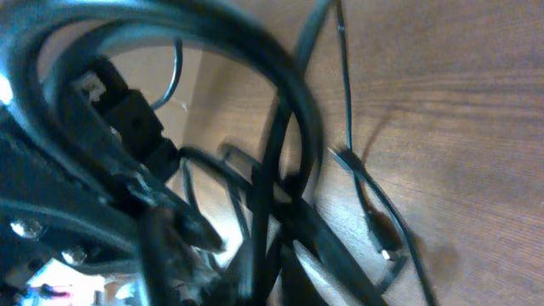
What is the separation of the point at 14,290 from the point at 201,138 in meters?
0.675

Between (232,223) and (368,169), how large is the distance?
313 mm

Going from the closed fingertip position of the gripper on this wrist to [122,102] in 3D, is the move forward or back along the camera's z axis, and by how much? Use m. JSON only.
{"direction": "forward", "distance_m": 0.047}

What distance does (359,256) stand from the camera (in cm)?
28.8

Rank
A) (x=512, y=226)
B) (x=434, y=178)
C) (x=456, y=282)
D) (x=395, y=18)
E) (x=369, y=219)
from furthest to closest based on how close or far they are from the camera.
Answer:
(x=395, y=18) → (x=369, y=219) → (x=434, y=178) → (x=456, y=282) → (x=512, y=226)

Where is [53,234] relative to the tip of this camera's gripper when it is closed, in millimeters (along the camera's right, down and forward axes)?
(-81, -4, 8)

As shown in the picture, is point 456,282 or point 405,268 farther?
point 405,268

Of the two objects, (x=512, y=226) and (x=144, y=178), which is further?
(x=512, y=226)

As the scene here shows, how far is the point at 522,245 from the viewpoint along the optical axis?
7.26 inches

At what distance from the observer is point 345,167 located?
32.6 centimetres

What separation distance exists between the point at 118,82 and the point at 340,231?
0.881 feet

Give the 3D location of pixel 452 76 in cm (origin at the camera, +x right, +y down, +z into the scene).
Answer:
(16.2, -6.6, 24.1)

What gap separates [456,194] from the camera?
0.730 ft

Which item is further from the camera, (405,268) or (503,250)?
(405,268)

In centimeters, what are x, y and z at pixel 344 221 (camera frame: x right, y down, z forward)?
(8.5, 7.8, 31.2)

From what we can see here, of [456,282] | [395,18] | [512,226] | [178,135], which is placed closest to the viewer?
[512,226]

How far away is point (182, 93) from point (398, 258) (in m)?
0.823

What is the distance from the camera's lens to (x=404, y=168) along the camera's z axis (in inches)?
10.42

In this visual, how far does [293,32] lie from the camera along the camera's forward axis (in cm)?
47.5

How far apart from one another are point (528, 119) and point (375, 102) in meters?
0.134

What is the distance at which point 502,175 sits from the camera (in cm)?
20.0

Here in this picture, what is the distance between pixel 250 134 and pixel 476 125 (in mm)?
379

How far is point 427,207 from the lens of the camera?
240 millimetres

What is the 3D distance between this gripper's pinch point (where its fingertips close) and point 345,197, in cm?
24.0

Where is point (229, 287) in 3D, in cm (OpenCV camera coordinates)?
(-0.9, 3.0, 6.1)

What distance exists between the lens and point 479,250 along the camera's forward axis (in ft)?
0.666

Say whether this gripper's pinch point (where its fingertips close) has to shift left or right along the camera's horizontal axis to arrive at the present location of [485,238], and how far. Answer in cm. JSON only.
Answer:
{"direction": "right", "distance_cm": 16.0}
